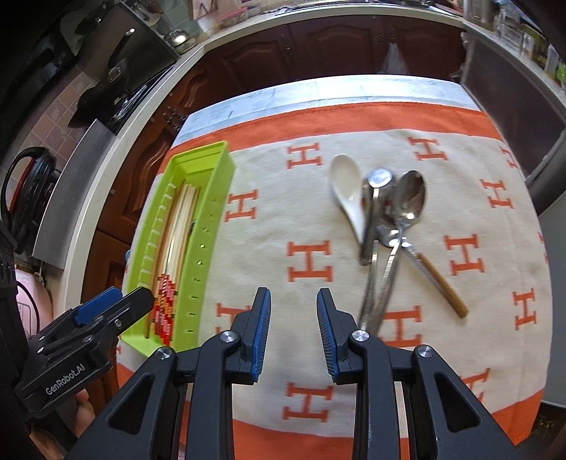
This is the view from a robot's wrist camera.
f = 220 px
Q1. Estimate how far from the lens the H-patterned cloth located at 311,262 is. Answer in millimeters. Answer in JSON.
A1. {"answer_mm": 229}

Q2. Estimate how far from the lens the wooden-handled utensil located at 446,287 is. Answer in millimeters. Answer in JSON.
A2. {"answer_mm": 172}

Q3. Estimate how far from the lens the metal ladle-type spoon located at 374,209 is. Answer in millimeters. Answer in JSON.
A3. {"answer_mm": 207}

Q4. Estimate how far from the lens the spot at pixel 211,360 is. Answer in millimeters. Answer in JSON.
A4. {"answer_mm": 63}

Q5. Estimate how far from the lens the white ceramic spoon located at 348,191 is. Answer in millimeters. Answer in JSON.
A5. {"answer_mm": 238}

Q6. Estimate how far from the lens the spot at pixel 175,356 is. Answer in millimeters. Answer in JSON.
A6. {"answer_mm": 64}

